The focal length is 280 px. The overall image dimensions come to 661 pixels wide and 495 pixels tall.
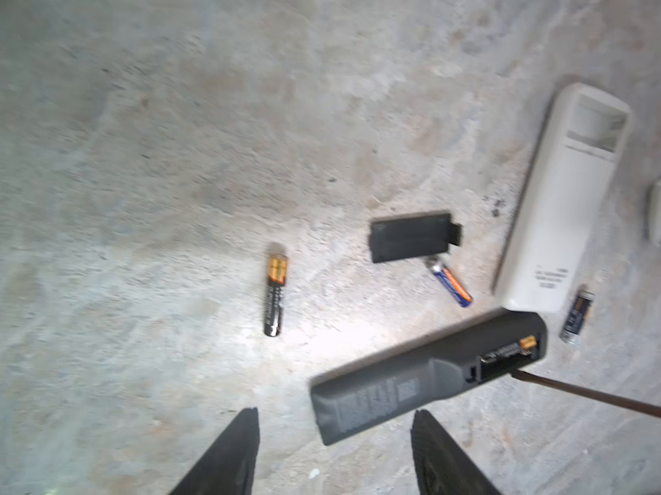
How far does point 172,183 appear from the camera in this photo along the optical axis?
13.6 cm

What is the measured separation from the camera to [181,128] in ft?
0.43

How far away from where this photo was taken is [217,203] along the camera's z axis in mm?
142

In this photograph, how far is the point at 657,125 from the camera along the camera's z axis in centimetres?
20.1

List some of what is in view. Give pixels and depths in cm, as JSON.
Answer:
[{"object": "long white remote", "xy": [563, 201], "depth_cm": 17.3}, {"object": "long dark grey remote", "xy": [425, 377], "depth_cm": 18.6}, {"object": "marbled stone tabletop", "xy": [125, 149], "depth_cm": 12.8}]

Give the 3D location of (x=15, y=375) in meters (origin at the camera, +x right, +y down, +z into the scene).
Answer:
(-0.155, 0.059, 0.137)

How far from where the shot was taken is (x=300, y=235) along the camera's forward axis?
6.13 inches

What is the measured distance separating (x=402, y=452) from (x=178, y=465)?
0.533 ft

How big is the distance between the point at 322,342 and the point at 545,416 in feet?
0.80

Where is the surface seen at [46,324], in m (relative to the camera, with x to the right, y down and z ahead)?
(-0.137, 0.035, 0.135)

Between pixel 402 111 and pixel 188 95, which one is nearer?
pixel 188 95

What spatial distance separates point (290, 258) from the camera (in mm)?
157

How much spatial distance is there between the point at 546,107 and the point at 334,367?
20.6 cm

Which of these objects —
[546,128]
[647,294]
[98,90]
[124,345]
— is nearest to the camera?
[98,90]

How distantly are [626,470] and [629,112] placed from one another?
16.06 inches

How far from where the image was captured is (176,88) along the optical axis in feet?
0.42

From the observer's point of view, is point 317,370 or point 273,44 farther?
point 317,370

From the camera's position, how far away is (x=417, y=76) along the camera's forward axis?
0.500ft
